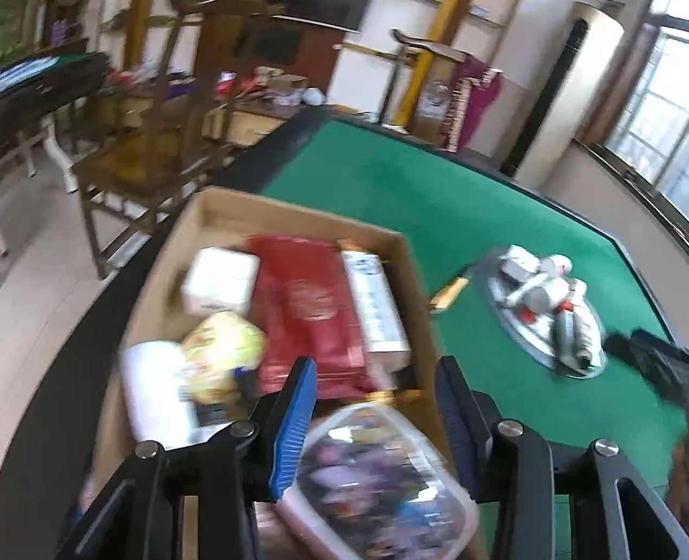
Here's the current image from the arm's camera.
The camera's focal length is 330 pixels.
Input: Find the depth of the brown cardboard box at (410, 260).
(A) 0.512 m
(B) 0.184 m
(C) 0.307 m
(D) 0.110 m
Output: C
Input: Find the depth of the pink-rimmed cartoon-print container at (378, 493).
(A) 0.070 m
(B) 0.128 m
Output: B
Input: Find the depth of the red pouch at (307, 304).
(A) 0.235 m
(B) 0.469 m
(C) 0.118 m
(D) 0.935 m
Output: A
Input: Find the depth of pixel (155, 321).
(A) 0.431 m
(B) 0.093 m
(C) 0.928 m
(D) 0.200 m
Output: D
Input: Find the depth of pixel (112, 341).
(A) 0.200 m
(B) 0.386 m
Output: A
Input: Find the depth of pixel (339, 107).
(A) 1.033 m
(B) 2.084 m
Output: B
